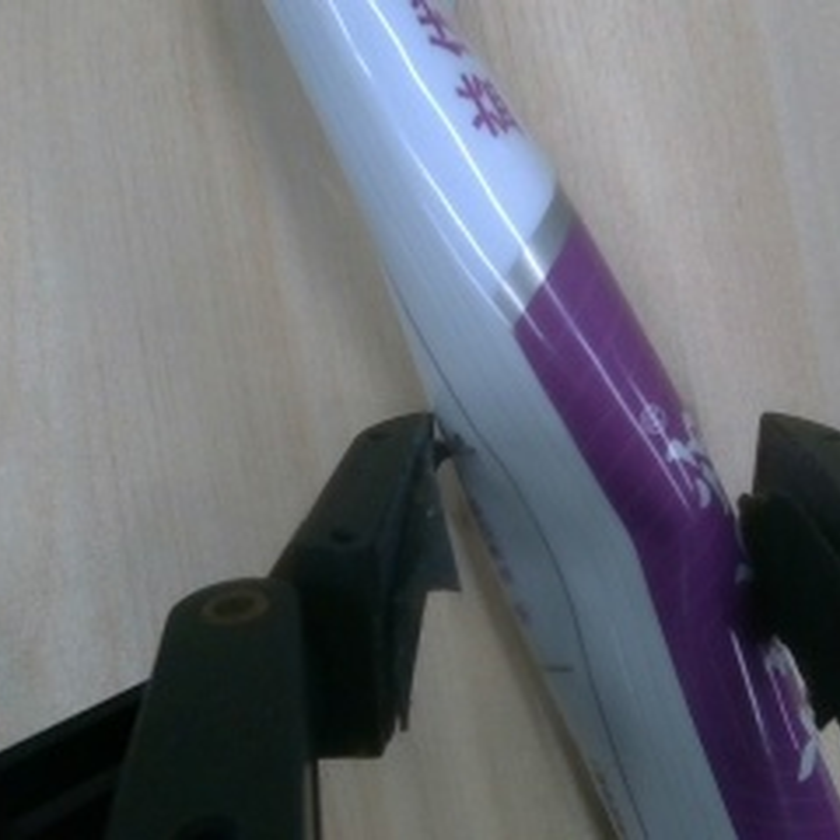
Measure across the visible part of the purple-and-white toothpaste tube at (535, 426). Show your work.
Physical span ≈ 2.5 cm
Endpoints: (456, 459), (664, 374)
Span in pixels = √((664 - 456)² + (459 - 374)²) = 225 px
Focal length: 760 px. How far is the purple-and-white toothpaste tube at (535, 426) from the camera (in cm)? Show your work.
Depth = focal length · physical span / span in pixels = 760 · 2.5 / 225 = 8.4 cm
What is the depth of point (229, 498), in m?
0.11
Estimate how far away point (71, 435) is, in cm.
10.8
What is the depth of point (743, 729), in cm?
9.0
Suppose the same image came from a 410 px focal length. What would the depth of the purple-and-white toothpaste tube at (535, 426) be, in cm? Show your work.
Depth = focal length · physical span / span in pixels = 410 · 2.5 / 225 = 4.6 cm
